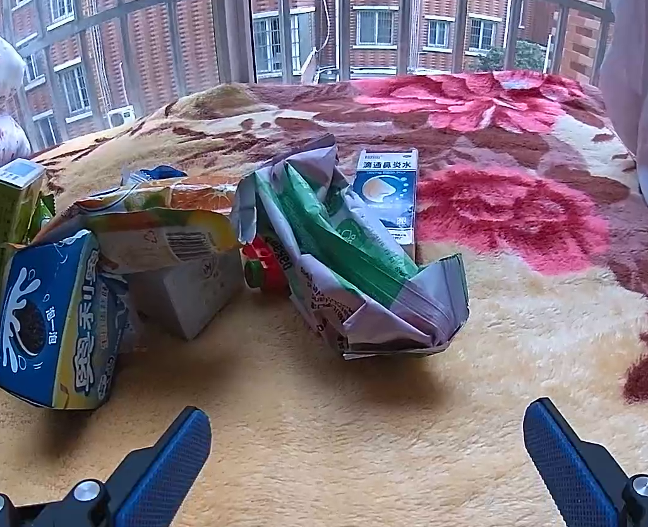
Question: What is the distance between the camera and the crumpled wrapper seen at [364, 272] in centimeters? Round it. Tell me briefly.
Answer: I'd estimate 18 cm.

Question: Assess if point [81, 394] is at a larger distance from the camera than point [438, 163].
Answer: No

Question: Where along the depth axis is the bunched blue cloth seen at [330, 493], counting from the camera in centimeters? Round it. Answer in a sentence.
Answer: No bunched blue cloth in view, so I can't say.

Question: Give the depth of the blanket seen at [364, 526] relative to the camera. Answer in centimeters. Round it. Tell me briefly.
Answer: I'd say 12 cm.

Question: Now find how far point [468, 354] is from point [268, 86]. Answer in centimeters. Round it. Tell me briefly.
Answer: That's roughly 53 cm.

